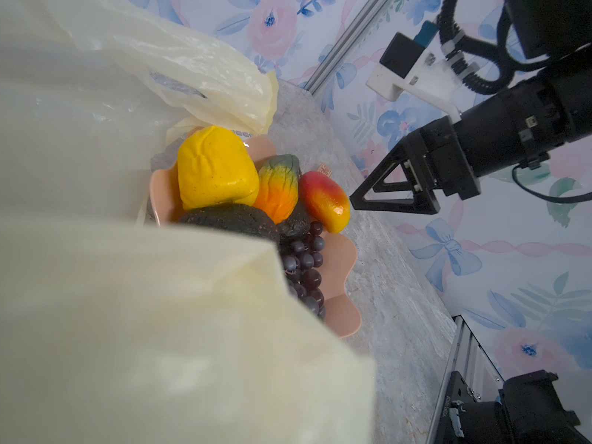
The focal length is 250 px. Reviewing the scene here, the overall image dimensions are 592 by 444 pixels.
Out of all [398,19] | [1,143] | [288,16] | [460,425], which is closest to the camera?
[1,143]

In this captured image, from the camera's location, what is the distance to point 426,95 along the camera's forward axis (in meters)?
0.244

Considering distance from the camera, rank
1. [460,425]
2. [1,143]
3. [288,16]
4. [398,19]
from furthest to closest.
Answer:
1. [398,19]
2. [288,16]
3. [460,425]
4. [1,143]

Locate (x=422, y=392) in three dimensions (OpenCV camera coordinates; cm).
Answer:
(19.6, 25.1, 41.0)

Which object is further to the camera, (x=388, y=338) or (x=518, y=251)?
(x=518, y=251)

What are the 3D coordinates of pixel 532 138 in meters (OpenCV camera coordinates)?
(0.175, -0.058, 0.211)

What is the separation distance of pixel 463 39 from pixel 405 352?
1.320 ft

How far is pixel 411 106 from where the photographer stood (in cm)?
68.1

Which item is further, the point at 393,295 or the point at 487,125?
the point at 393,295

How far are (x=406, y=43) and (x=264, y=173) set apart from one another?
0.547ft

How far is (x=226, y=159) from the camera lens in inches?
7.74

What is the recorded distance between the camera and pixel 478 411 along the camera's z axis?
397 millimetres

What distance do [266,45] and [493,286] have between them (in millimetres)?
756

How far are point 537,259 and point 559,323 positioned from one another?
5.07 inches

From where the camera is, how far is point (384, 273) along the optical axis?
52.3 cm

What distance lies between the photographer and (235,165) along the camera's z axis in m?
0.199

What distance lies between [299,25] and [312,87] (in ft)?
0.636

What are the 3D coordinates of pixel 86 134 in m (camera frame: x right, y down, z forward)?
(-0.213, -0.083, 0.230)

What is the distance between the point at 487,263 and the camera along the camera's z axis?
2.079 feet

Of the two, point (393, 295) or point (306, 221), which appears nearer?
point (306, 221)

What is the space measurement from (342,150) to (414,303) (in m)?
0.403

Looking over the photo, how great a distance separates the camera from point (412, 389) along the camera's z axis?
396mm

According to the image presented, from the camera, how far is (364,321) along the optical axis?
396mm
